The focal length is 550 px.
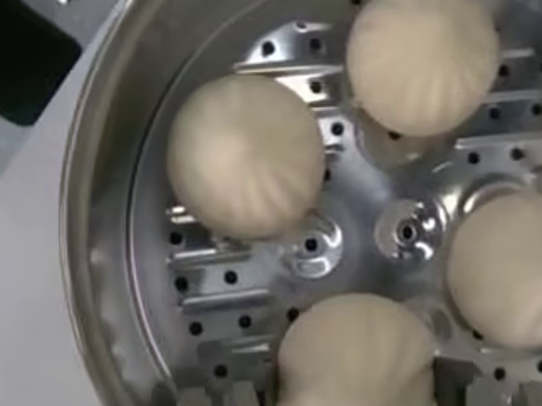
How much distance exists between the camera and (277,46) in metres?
0.28

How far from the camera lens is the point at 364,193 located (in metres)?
0.27

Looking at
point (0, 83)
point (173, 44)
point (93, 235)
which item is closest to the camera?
point (93, 235)

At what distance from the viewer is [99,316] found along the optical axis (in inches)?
8.34

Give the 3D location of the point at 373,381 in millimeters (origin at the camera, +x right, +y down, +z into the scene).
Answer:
(42, 73, 217)

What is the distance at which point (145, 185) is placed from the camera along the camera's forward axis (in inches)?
10.73

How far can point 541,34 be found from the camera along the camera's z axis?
26.8 centimetres

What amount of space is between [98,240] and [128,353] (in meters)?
0.05

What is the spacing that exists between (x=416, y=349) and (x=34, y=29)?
860mm

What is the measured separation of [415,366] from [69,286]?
0.14 m

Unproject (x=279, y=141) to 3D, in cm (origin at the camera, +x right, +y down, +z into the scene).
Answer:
(0.4, -2.5, 23.6)

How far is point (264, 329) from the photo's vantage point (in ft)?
0.88

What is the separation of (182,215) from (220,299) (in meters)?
0.04

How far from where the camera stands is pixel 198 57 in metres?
0.28

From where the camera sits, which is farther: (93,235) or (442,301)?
(442,301)

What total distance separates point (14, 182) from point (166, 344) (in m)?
0.24

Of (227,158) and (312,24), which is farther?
(312,24)

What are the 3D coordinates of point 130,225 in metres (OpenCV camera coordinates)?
(-0.064, 0.011, 0.266)

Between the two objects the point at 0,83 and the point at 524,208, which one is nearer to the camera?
the point at 524,208

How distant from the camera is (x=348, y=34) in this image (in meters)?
0.28

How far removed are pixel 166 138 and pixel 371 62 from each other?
0.340 ft

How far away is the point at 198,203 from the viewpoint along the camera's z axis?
0.24m

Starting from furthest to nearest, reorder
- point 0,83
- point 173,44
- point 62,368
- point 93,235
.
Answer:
point 0,83 → point 62,368 → point 173,44 → point 93,235
